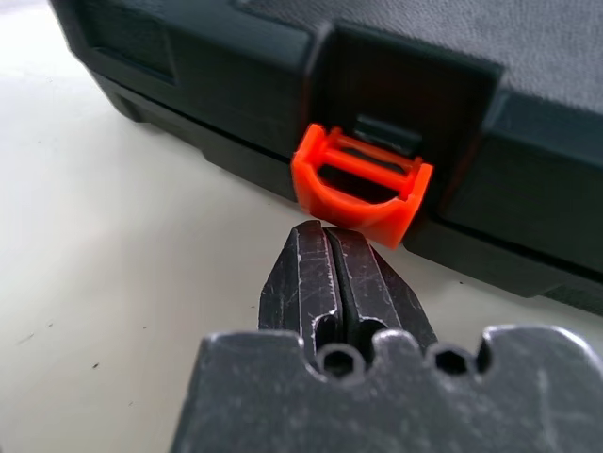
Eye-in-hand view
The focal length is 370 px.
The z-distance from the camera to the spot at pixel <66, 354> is 10.5 cm.
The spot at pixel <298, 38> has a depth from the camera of 7.6 cm.
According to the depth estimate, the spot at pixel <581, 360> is 4.9 cm from the camera.
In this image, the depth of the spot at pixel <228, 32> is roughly 8.0 cm.
